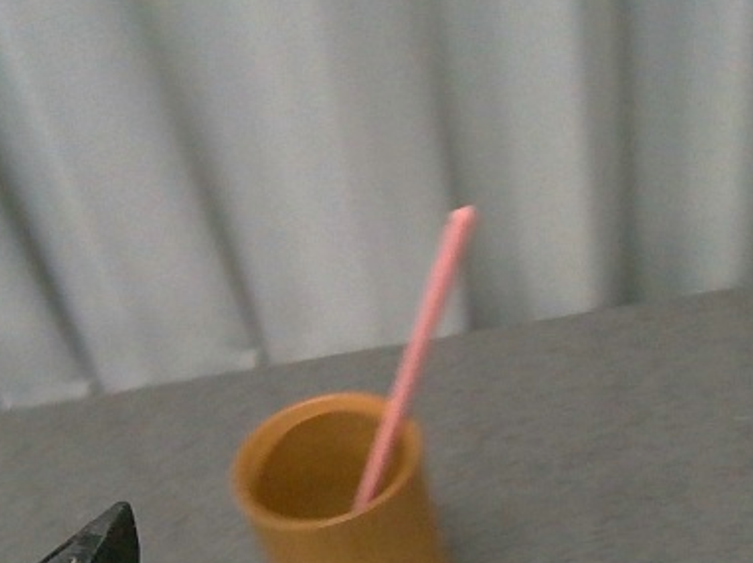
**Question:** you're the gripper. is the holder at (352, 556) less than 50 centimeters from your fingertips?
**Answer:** Yes.

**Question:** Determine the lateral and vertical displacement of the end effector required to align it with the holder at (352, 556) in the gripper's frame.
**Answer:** Left 2.0 centimeters, then down 16.1 centimeters.

